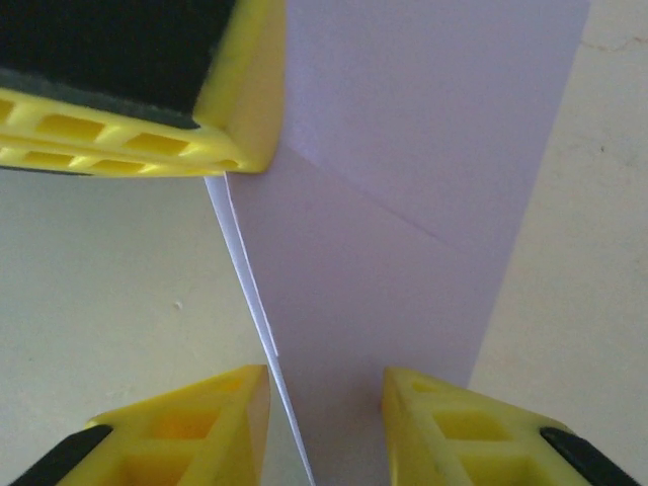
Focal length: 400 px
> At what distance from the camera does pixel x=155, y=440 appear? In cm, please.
I'd say 6.0 centimetres.
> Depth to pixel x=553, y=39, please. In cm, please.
13.3 centimetres from the camera.
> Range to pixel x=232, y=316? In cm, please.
Its depth is about 11.0 centimetres.
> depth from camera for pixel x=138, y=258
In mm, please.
Its depth is about 113 millimetres.
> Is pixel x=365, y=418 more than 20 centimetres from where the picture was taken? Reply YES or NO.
NO
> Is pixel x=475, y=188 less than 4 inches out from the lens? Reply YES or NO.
NO
